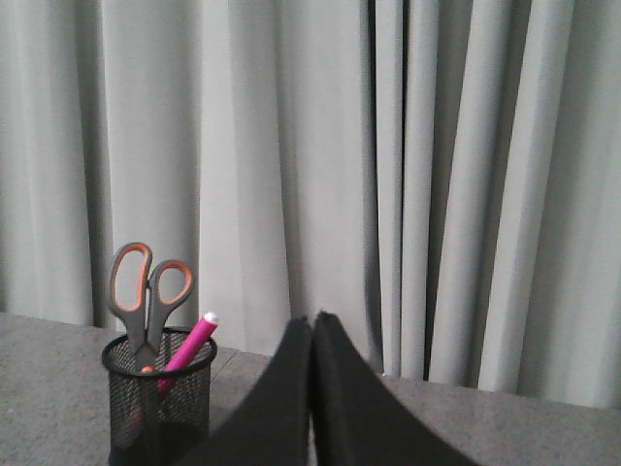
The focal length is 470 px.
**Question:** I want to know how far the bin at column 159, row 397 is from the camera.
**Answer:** ~36.7 centimetres

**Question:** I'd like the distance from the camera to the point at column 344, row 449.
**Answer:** ~6.3 centimetres

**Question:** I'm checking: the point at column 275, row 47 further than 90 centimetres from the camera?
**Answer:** No

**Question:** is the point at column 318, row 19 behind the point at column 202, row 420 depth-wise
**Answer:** Yes

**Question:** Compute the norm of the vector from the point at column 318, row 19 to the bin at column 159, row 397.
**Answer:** ~43.9 centimetres

